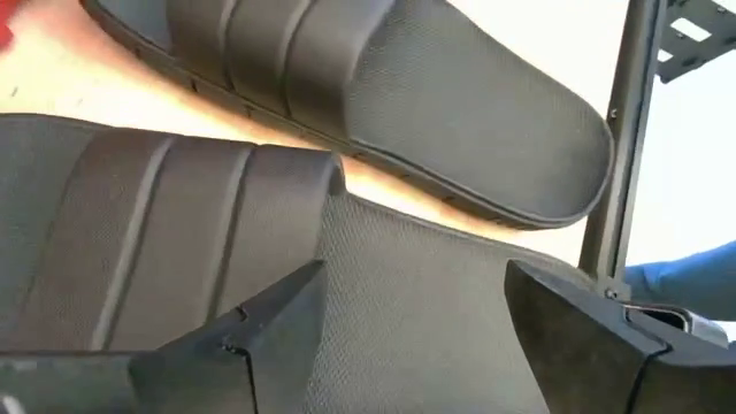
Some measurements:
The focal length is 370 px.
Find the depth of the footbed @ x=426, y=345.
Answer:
~0.179 m.
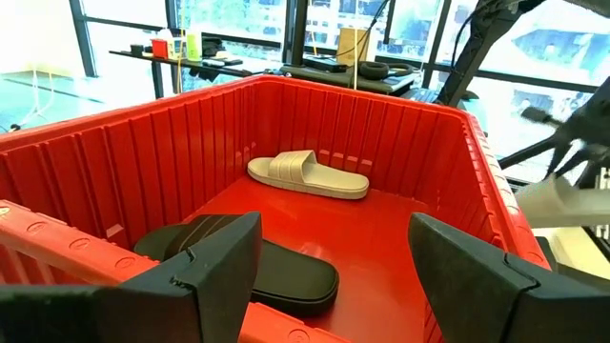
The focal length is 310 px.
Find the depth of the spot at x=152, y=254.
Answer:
~0.369 m.
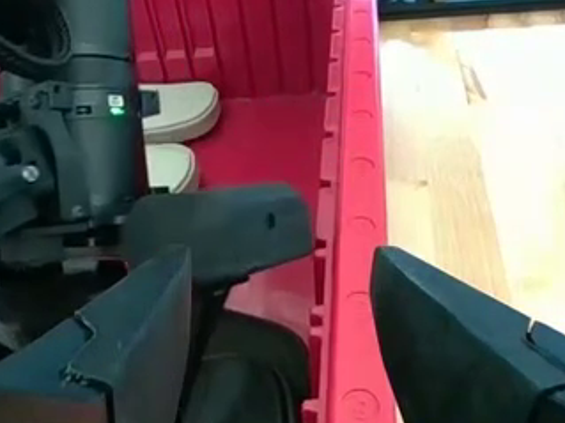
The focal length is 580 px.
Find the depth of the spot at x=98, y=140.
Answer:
~0.207 m.
